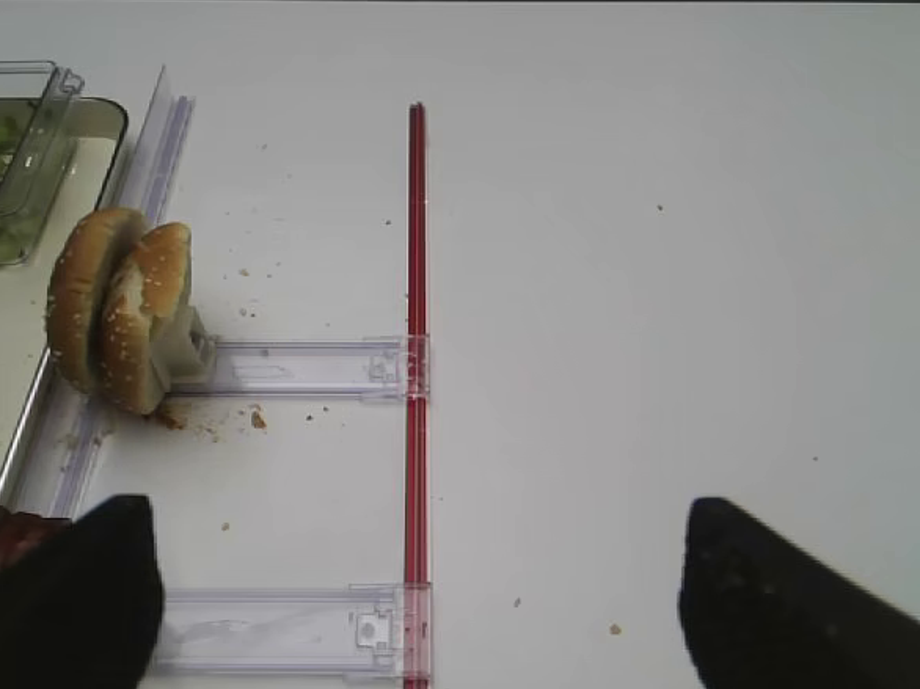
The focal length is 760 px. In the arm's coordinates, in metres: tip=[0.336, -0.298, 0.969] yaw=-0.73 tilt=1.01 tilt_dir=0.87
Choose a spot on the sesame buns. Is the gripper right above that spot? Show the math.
Sesame buns: at (121, 313)
Where the gripper would land: below the image
Error right in the image ≈ -0.134 m
Error up in the image ≈ 0.162 m
Image right, in the arm's axes = (cos(yaw), sin(yaw)) = (cos(-0.73), sin(-0.73)) = (0.745, -0.667)
Image up, in the arm's axes = (-sin(yaw), cos(yaw)) = (0.667, 0.745)
Move = error right × image right + error up × image up = -0.134 × (0.745, -0.667) + 0.162 × (0.667, 0.745) = (0.008, 0.210) m
Target = tip + move = (0.336, -0.298) + (0.008, 0.210) = (0.344, -0.088) m
Length of the move = √(0.008² + 0.210²) = 0.210 m
Lined up (within 0.02 m)? 0.210 ≥ 0.02, so no
